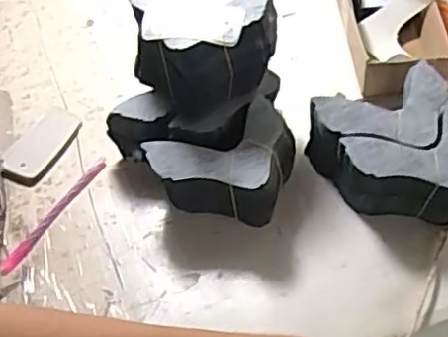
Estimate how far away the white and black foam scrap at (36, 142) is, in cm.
81.7
